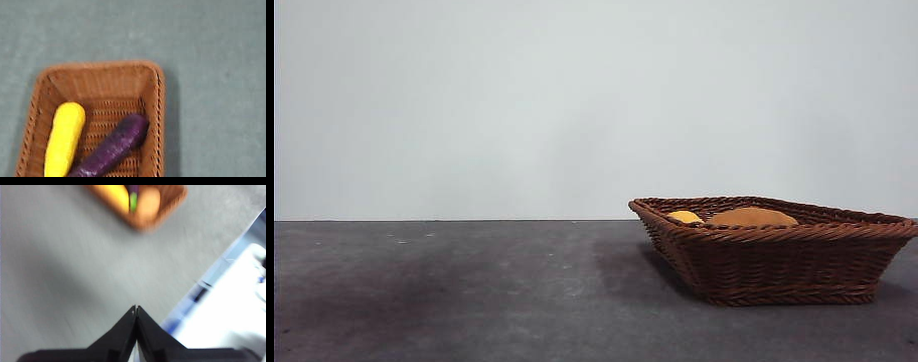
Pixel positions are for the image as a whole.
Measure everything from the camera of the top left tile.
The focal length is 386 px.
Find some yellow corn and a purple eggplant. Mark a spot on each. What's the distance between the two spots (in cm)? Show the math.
Yellow corn: pixel (65, 143), depth: about 53.0 cm
Purple eggplant: pixel (107, 153), depth: about 52.3 cm
Offset in the image plane: about 6.0 cm
Depth offset = 53.0 - 52.3 = 0.7 cm
Total distance = sqrt(offset in the image plane^2 + depth offset^2) = sqrt(6.0^2 + 0.7^2) = 6.0 cm
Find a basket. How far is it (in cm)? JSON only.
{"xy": [149, 108], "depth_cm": 56.9}
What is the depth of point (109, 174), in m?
0.545
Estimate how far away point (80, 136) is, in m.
0.581
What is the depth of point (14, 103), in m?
0.638
